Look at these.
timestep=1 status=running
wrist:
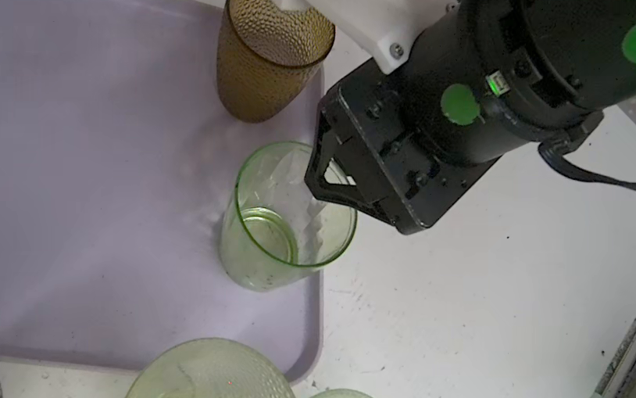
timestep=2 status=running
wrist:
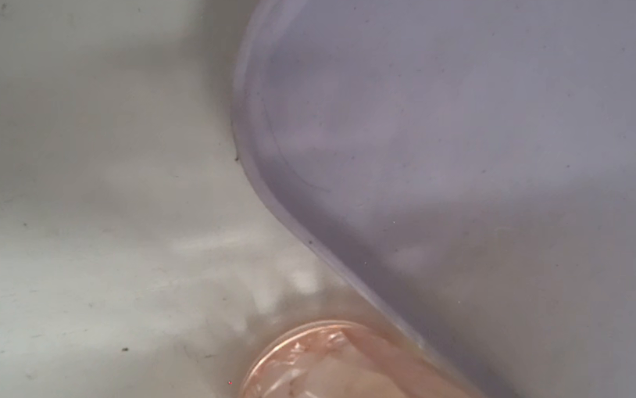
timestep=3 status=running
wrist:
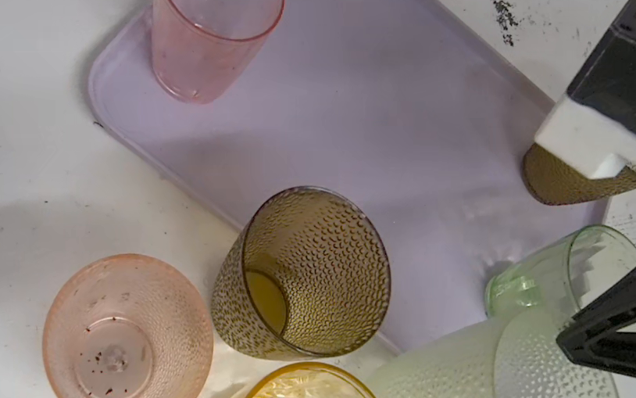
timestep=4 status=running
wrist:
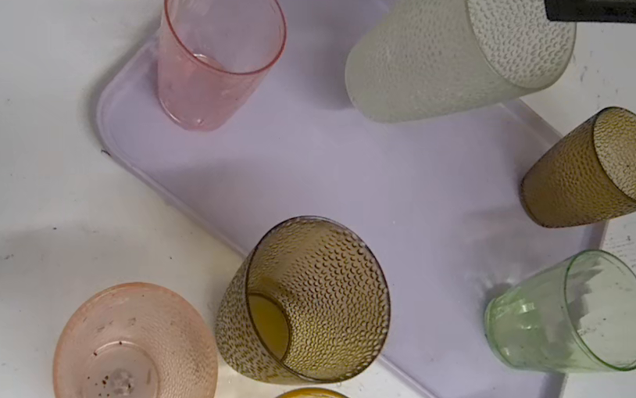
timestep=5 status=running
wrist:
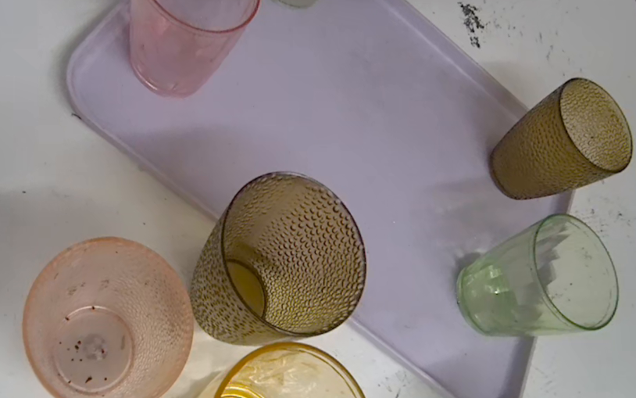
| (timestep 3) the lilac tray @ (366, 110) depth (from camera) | 42.4 cm. |
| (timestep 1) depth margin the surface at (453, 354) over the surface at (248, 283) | 6.1 cm. |
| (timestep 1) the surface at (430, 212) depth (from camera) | 22.2 cm. |
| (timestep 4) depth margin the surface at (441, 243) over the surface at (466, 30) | 12.0 cm. |
